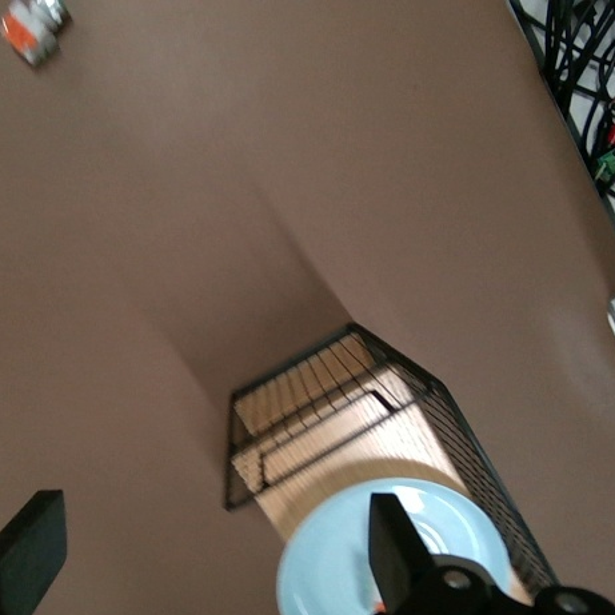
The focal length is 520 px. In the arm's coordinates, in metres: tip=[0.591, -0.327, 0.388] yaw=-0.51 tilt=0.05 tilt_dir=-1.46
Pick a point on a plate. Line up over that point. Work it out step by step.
Plate: at (327, 586)
Spot straight below the gripper: (230, 337)
Error right in the picture ≈ 0.078 m
Error up in the picture ≈ -0.189 m
Picture right, in the arm's axes = (cos(yaw), sin(yaw)) = (cos(-0.51), sin(-0.51)) = (0.873, -0.488)
Picture up, in the arm's axes = (-sin(yaw), cos(yaw)) = (0.488, 0.873)
Move = error right × picture right + error up × picture up = 0.078 × (0.873, -0.488) + (-0.189) × (0.488, 0.873) = (-0.024, -0.203) m
Target = tip + move = (0.591, -0.327) + (-0.024, -0.203) = (0.567, -0.530) m
Distance to move = √((-0.024)² + (-0.203)²) = 0.204 m
Lined up already (within 0.02 m)? 0.204 ≥ 0.02, so no
